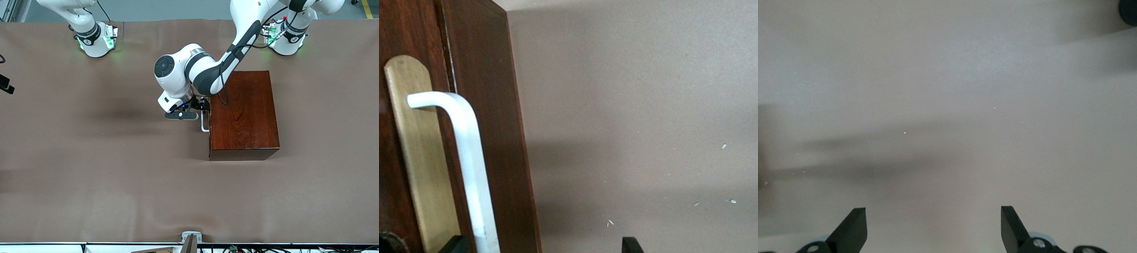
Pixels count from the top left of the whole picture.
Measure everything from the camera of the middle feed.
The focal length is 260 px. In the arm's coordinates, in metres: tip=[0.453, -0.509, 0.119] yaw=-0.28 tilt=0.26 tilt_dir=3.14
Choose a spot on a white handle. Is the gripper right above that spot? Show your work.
White handle: pixel (475, 190)
Going straight down, the gripper lands at: (581, 190)
Error right in the picture: about -0.028 m
Error up in the picture: about 0.047 m
Picture right, in the arm's axes = (cos(yaw), sin(yaw)) = (cos(-0.28), sin(-0.28)) = (0.961, -0.276)
Picture up, in the arm's axes = (-sin(yaw), cos(yaw)) = (0.276, 0.961)
Move = error right * picture right + error up * picture up = -0.028 * (0.961, -0.276) + 0.047 * (0.276, 0.961) = (-0.014, 0.053) m
Goal = tip + move = (0.453, -0.509) + (-0.014, 0.053) = (0.439, -0.456) m
Length of the move = sqrt((-0.014)^2 + 0.053^2) = 0.055 m
Lined up (within 0.02 m)? 0.055 >= 0.02, so no
